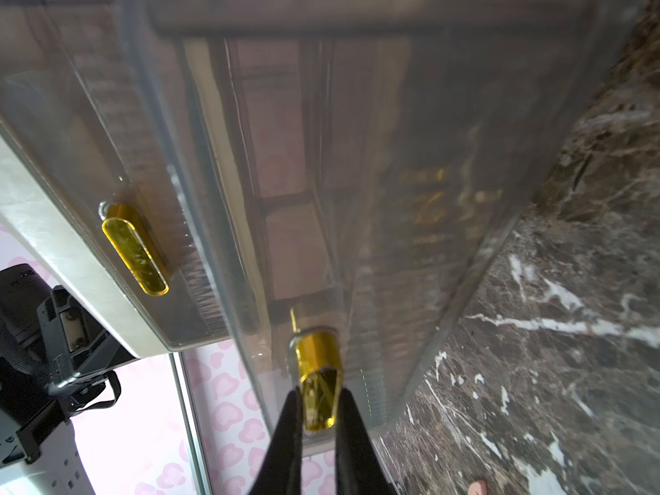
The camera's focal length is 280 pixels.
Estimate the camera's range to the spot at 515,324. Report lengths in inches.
7.4 in
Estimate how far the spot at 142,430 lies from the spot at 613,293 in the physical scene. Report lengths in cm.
82.8 cm
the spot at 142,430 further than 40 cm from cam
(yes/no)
Yes
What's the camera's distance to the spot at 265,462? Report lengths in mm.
64 mm
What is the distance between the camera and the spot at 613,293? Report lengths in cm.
13.3 cm
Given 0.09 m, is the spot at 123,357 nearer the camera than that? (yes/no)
No
